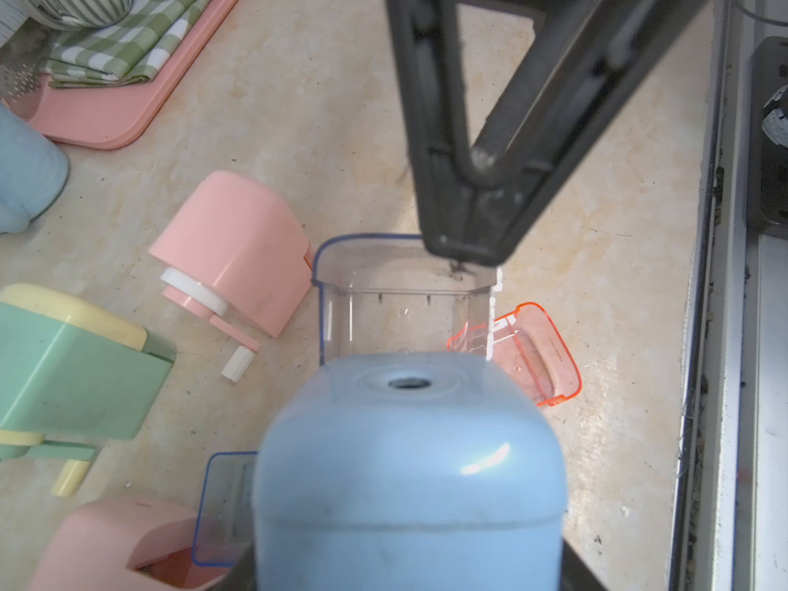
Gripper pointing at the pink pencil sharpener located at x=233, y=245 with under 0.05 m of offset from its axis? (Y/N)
N

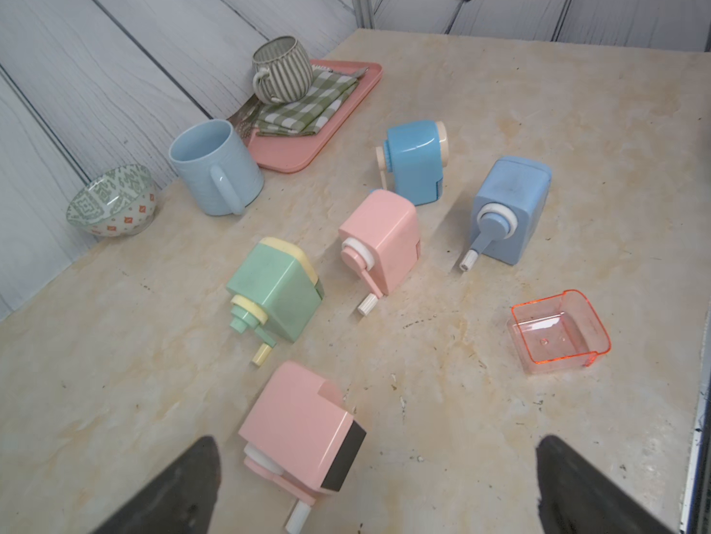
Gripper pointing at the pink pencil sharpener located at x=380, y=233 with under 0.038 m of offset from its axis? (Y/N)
Y

